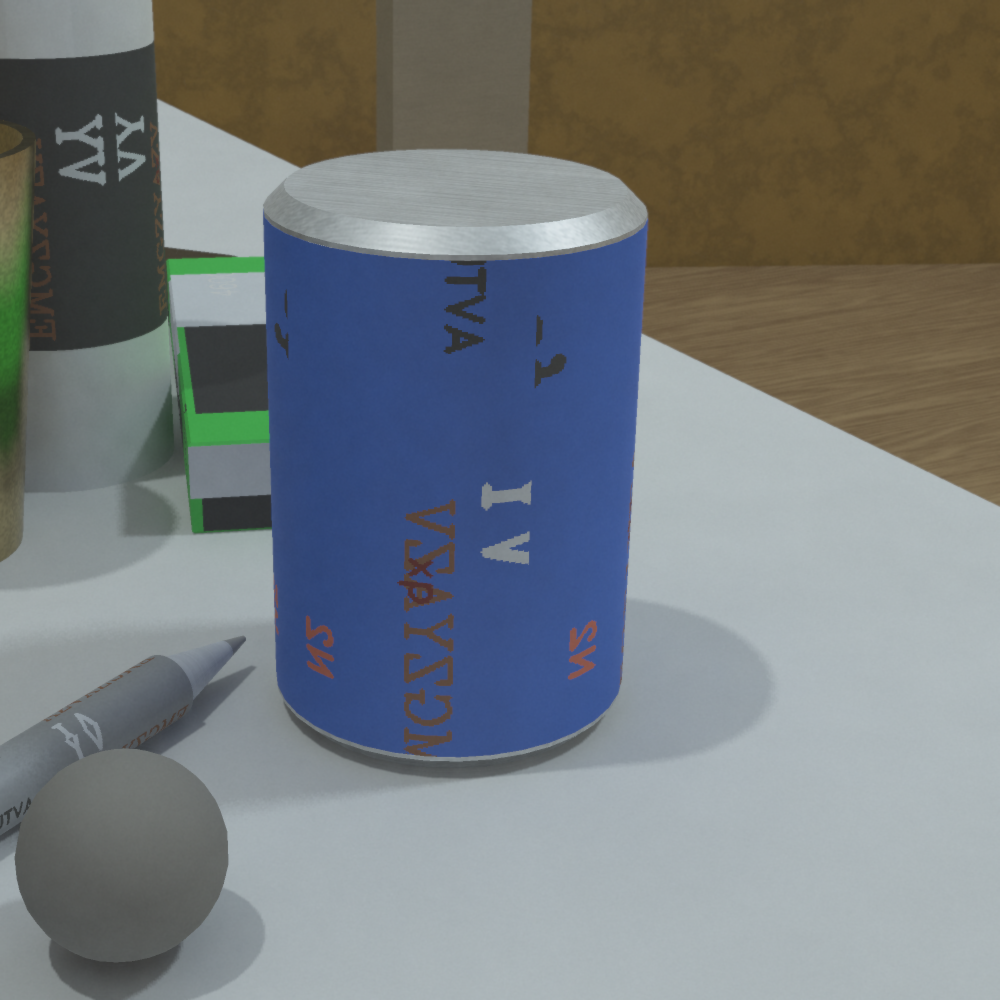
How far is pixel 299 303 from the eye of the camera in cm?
32.7

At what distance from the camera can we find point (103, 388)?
474 mm

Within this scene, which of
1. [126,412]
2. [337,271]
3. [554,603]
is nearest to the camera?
[337,271]

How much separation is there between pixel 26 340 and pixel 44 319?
3.5 cm

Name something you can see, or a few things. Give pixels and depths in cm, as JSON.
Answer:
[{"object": "ball", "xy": [121, 855], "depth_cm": 27.8}]

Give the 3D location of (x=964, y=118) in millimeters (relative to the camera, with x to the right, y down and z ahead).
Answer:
(974, -800, 3730)

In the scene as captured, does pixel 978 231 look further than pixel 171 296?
Yes

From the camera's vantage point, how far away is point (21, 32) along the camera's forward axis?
0.433 meters

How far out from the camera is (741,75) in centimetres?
363.5

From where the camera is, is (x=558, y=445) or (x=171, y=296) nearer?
(x=558, y=445)

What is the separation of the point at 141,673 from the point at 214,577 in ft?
0.252

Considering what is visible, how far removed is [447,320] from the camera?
31.4 centimetres

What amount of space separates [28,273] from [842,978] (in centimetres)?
24.9

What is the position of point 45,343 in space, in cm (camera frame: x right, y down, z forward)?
(-11.9, -4.1, 46.4)

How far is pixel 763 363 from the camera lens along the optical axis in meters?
3.189

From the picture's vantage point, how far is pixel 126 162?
459mm

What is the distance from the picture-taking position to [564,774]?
0.354 m

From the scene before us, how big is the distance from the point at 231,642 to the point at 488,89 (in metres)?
2.540
